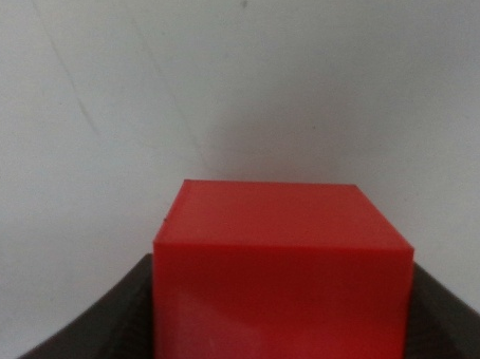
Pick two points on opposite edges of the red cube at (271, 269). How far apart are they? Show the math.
Actual size: about 5.2 cm
Edges: (153, 269), (412, 269)
Size in pixels = 412 - 153 = 259 px
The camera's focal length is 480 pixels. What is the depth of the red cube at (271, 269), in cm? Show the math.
Distance from the camera = focal length * actual size / size in pixels = 480 * 5.2 / 259 = 9.6 cm
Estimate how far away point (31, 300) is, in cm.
15.8
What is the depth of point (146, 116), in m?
0.148
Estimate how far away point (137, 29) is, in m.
0.143
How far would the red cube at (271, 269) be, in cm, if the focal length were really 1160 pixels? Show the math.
Distance from the camera = focal length * actual size / size in pixels = 1160 * 5.2 / 259 = 23.3 cm
